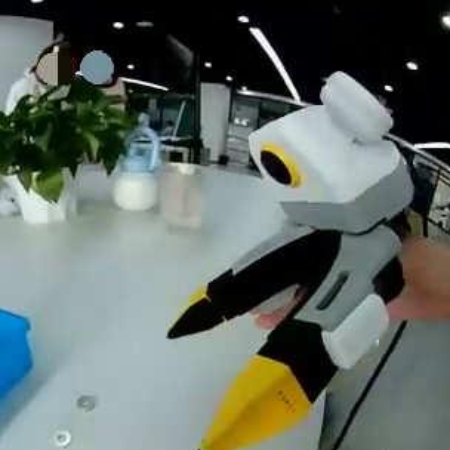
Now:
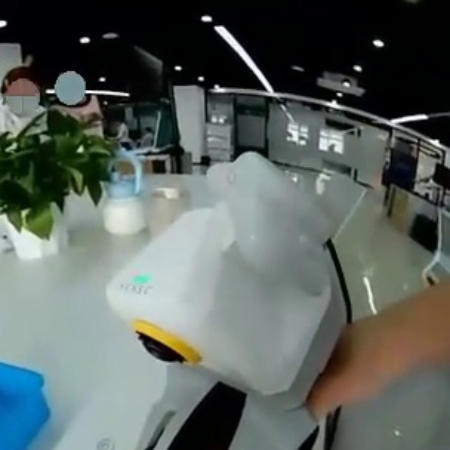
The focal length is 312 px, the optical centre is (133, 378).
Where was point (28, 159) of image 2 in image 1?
[47, 120]
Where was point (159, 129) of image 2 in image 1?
[180, 120]
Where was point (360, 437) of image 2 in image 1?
[358, 427]
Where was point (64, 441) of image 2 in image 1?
[43, 394]
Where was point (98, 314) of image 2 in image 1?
[97, 277]
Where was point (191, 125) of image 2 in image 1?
[213, 123]
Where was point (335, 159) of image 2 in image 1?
hidden
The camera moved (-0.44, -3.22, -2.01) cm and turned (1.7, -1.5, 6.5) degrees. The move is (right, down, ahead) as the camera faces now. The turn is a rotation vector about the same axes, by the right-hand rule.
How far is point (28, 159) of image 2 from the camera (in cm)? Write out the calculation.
In image 1: (47, 120)
Lens distortion: too large to triangulate
Estimated depth ~ 44.6 cm
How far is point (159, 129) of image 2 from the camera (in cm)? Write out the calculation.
In image 1: (180, 120)
Lens distortion: too large to triangulate
Estimated depth ~ 136.6 cm
